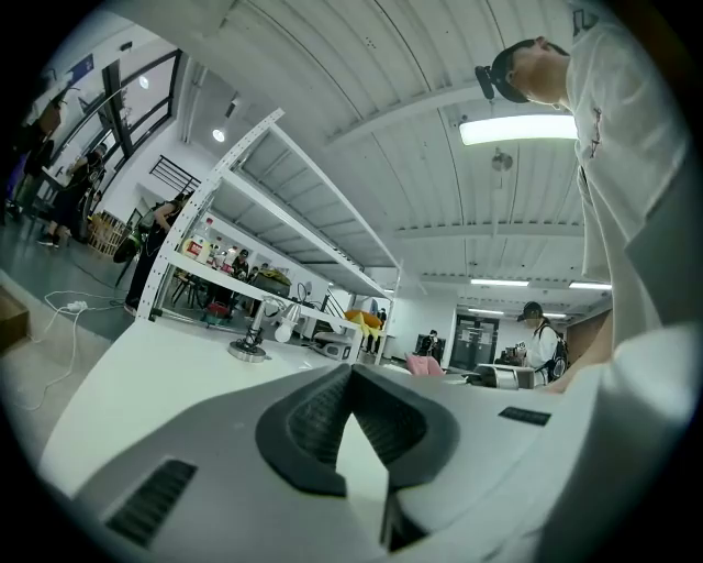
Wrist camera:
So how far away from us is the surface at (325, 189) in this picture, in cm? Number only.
105.9

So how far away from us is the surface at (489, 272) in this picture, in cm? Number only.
296.2

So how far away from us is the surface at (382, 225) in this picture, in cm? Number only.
258.9

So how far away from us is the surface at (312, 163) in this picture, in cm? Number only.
85.4

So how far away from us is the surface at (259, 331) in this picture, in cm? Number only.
56.6

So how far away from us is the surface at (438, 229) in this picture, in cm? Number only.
235.9

